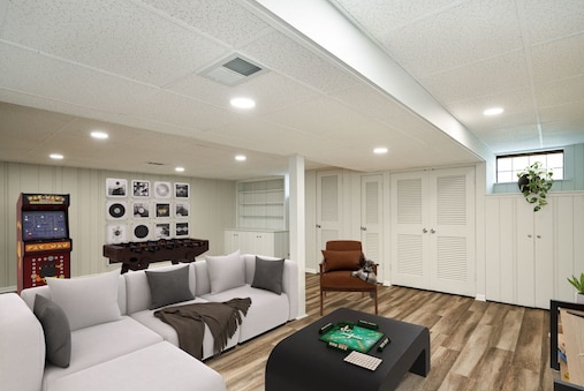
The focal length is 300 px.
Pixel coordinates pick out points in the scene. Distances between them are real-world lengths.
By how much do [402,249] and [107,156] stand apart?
526 cm

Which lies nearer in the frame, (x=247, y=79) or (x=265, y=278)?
(x=247, y=79)

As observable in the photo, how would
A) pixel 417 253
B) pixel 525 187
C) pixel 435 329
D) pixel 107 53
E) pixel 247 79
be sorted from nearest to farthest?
pixel 107 53 < pixel 247 79 < pixel 435 329 < pixel 525 187 < pixel 417 253

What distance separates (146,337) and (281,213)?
584 cm

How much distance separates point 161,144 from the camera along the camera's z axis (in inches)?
164

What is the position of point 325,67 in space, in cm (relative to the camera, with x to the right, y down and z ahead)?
(18, -68, 163)

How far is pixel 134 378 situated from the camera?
1792 mm

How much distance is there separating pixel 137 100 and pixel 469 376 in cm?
340

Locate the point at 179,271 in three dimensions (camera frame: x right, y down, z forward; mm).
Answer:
(-1196, 813, 3243)

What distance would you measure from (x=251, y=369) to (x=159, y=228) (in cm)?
559

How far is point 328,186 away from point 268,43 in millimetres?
5102

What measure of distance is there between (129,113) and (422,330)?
9.75ft

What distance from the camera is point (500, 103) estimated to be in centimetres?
262

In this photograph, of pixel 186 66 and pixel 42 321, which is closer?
pixel 186 66

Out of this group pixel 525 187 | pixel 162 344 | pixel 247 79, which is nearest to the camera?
pixel 247 79

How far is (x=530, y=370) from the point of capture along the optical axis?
2514 mm

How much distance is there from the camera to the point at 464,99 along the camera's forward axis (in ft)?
8.42

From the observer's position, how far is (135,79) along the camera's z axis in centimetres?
184

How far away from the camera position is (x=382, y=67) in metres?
1.84

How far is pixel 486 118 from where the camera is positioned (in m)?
3.07

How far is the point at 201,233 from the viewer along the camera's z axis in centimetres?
819

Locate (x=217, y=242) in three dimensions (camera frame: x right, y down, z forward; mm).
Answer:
(-2075, 1325, 8478)

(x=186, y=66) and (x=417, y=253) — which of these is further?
(x=417, y=253)
